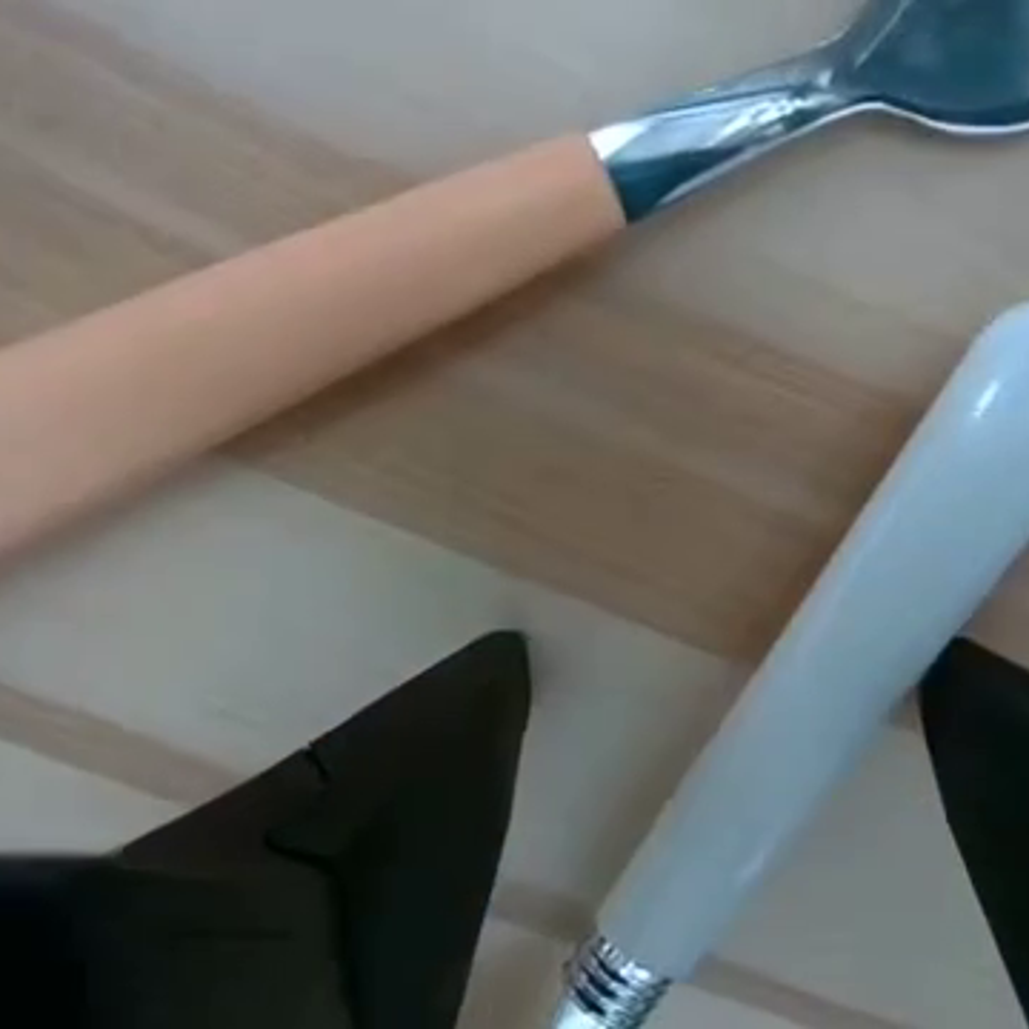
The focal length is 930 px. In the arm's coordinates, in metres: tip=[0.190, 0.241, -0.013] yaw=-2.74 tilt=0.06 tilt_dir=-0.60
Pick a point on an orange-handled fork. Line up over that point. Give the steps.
Orange-handled fork: pixel (287, 272)
Spot straight below the gripper: (726, 677)
Gap right in the picture ≈ -0.043 m
Gap up in the picture ≈ 0.047 m
Picture right, in the arm's axes = (cos(yaw), sin(yaw)) = (cos(-2.74), sin(-2.74)) = (-0.920, -0.391)
Picture up, in the arm's axes = (-sin(yaw), cos(yaw)) = (0.391, -0.920)
Move = gap right × picture right + gap up × picture up = -0.043 × (-0.920, -0.391) + 0.047 × (0.391, -0.920) = (0.058, -0.026) m
Goal = tip + move = (0.190, 0.241) + (0.058, -0.026) = (0.248, 0.215) m
Distance to move = √(0.058² + (-0.026)²) = 0.064 m
Lined up before moving (within 0.02 m)? 0.064 ≥ 0.02, so no
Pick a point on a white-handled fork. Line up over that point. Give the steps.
White-handled fork: pixel (856, 613)
Spot straight below the gripper: (726, 677)
Gap right in the picture ≈ 0.011 m
Gap up in the picture ≈ 0.014 m
Picture right, in the arm's axes = (cos(yaw), sin(yaw)) = (cos(-2.74), sin(-2.74)) = (-0.920, -0.391)
Picture up, in the arm's axes = (-sin(yaw), cos(yaw)) = (0.391, -0.920)
Move = gap right × picture right + gap up × picture up = 0.011 × (-0.920, -0.391) + 0.014 × (0.391, -0.920) = (-0.005, -0.017) m
Goal = tip + move = (0.190, 0.241) + (-0.005, -0.017) = (0.185, 0.224) m
Distance to move = √((-0.005)² + (-0.017)²) = 0.018 m
Lined up before moving (within 0.02 m)? 0.018 < 0.02, so yes
